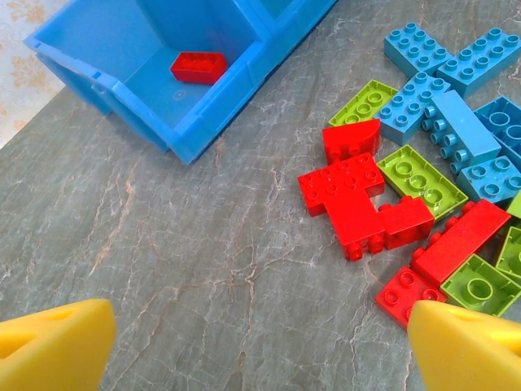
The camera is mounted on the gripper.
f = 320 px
Suppose you drive the end effector forward by 200 mm. Would you still come up short of the red lego at x=201, y=68? True or false? true
Can you see if the red lego at x=201, y=68 is left of the fingertips? True or false? true
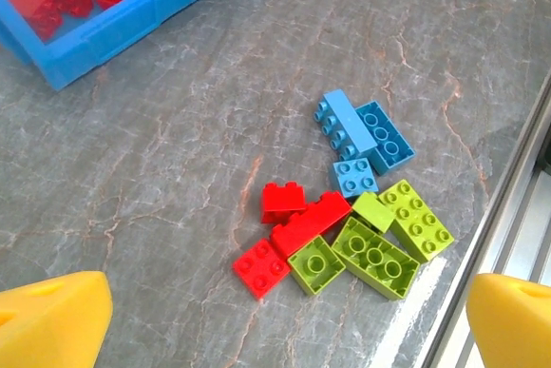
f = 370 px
Suppose you drive the end effector forward by 100 mm. Would you still come up short of the light blue brick at x=354, y=143? True or false? true
Can you see if the light blue brick at x=354, y=143 is left of the fingertips? True or false? false
